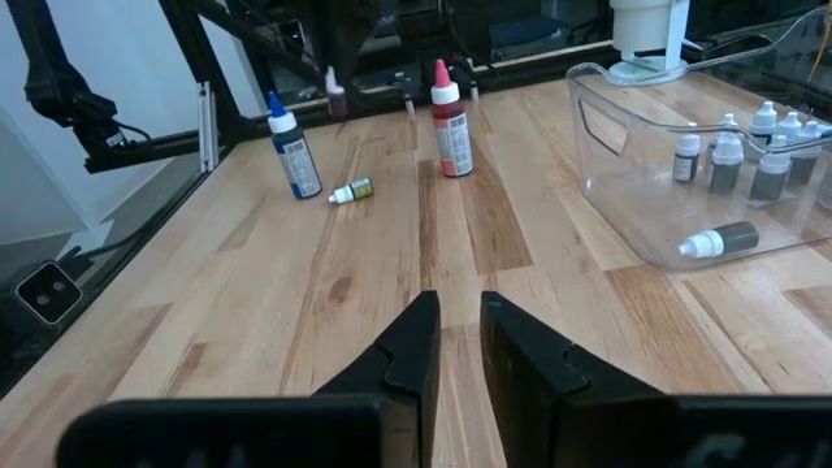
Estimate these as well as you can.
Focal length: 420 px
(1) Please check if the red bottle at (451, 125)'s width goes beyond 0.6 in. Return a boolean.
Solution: true
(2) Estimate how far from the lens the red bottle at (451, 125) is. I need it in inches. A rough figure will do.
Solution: about 17 in
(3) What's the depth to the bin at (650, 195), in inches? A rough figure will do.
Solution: about 12 in
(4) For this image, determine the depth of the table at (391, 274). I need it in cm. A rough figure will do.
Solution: about 34 cm
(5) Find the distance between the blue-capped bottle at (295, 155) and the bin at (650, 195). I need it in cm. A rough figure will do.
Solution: about 35 cm
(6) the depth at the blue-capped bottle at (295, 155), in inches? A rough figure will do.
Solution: about 18 in
